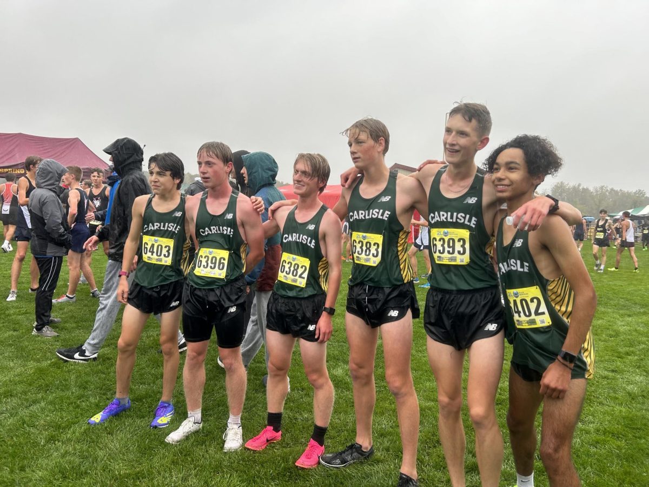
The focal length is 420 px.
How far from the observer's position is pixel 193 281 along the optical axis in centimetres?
338

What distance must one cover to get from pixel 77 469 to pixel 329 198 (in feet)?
54.7

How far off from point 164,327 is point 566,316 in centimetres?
303

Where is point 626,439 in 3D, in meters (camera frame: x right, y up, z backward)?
(2.61, -1.70, -3.62)

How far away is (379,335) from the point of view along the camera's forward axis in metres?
6.80

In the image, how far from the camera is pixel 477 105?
2576 millimetres

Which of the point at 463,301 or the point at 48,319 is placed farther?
the point at 48,319

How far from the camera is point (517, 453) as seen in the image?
2613 millimetres

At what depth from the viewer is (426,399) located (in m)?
4.35

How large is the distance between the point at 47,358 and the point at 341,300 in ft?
17.8

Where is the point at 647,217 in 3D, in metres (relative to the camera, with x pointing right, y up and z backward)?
(33.19, 2.64, -43.03)

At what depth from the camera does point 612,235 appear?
22328mm

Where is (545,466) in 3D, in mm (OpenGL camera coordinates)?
(1160, -1168, -2195)

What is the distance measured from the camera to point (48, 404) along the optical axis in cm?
396

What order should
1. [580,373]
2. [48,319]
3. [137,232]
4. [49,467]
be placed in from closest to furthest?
[580,373]
[49,467]
[137,232]
[48,319]

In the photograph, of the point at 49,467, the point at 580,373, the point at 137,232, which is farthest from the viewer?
the point at 137,232

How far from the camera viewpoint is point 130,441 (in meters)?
3.37

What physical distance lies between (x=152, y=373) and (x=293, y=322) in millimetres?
2609

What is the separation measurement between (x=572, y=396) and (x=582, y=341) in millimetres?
297

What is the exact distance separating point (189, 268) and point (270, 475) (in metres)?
1.81

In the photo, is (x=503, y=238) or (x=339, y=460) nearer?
(x=503, y=238)

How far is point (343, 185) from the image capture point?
128 inches

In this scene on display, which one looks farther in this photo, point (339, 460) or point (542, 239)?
point (339, 460)
